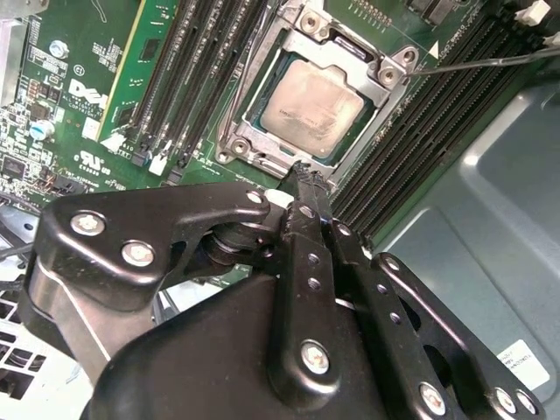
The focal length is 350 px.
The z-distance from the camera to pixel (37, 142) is 19.0 centimeters.
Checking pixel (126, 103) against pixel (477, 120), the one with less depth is pixel (126, 103).
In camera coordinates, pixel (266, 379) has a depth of 6.1 centimeters.
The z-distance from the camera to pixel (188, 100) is 17.8 centimeters.
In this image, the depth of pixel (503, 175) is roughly 17.5 centimeters.
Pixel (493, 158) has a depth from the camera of 18.5 centimeters.
